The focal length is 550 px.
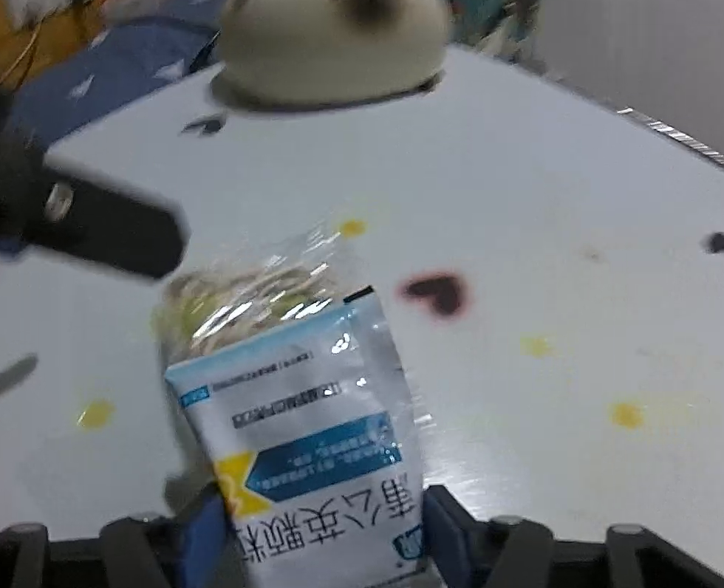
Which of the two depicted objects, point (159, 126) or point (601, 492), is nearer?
point (601, 492)

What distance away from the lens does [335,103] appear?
15.22 inches

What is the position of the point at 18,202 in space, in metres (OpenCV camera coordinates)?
(-0.058, -0.017, 0.079)

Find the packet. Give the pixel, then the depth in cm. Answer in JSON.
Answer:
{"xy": [298, 431], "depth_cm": 12.7}

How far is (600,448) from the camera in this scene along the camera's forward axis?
198mm

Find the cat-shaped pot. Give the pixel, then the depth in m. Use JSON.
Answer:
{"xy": [335, 32], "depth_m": 0.341}

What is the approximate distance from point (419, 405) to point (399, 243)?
0.315 ft

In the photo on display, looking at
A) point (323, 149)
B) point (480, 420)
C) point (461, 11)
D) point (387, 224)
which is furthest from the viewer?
point (461, 11)

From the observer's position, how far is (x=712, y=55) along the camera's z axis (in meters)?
0.767

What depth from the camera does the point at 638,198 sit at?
1.043 ft

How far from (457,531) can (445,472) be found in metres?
0.090

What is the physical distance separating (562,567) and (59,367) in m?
0.224

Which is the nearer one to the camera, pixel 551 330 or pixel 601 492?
pixel 601 492

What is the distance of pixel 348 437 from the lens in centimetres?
12.7

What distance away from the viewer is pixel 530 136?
1.189ft

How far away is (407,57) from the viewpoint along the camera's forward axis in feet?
1.225

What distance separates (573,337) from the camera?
23.8 cm

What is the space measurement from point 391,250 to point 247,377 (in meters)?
0.157

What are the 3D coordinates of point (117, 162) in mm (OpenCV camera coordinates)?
(-164, -94, 341)
